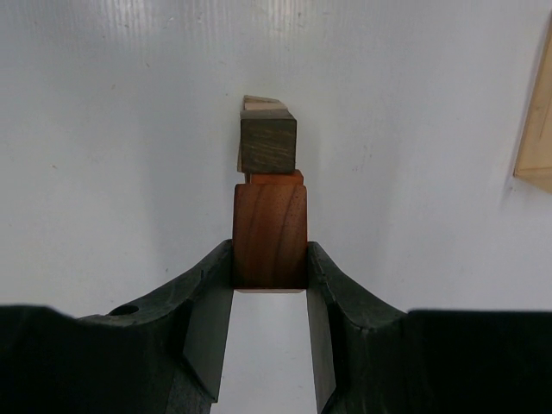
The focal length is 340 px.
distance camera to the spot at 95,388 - 5 cm
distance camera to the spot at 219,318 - 11 cm
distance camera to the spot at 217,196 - 32 cm
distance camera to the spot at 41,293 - 34 cm
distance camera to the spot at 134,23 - 25 cm
